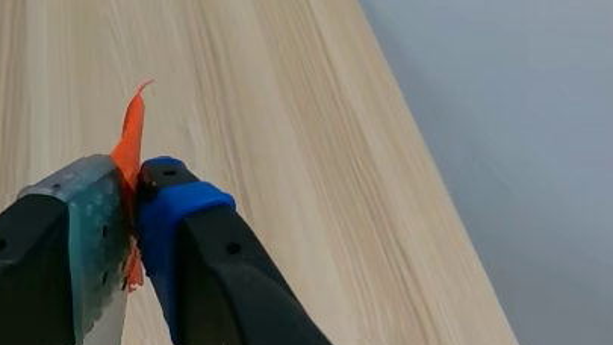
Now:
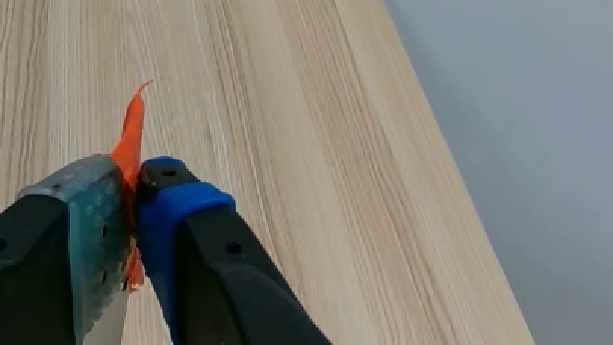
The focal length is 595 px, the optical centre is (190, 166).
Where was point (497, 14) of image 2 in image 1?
[468, 9]
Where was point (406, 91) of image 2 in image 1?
[381, 86]
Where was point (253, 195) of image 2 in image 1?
[231, 191]
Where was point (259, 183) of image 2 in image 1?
[237, 179]
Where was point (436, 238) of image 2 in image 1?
[412, 228]
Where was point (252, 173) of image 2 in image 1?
[230, 169]
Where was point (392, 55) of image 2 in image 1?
[367, 51]
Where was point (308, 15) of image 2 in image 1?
[283, 15]
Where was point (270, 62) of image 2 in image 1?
[246, 62]
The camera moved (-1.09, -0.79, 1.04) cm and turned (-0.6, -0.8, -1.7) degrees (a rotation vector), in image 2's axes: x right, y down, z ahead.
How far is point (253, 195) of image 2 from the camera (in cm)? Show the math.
In image 1: (231, 191)
Lens distortion: small
Without the rotation = (231, 191) rotated by (0.6, 0.8, 1.7) degrees = (239, 186)
Parallax in x = 239 - 253 = -14 px
Pixels from centre = 239 - 190 = 49 px
Depth = (focal length * move right - pixels from centre * move ahead) / parallax = (595 * (-1.09) - 49 * 1.04) / (-14) = (-648.55 - 50.96) / (-14) = -699.51 / (-14) = 50.0 cm
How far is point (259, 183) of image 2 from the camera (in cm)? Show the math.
In image 1: (237, 179)
Lens distortion: small
Without the rotation = (237, 179) rotated by (0.6, 0.8, 1.7) degrees = (245, 174)
Parallax in x = 245 - 259 = -14 px
Pixels from centre = 245 - 190 = 55 px
Depth = (focal length * move right - pixels from centre * move ahead) / parallax = (595 * (-1.09) - 55 * 1.04) / (-14) = (-648.55 - 57.2) / (-14) = -705.75 / (-14) = 50.4 cm
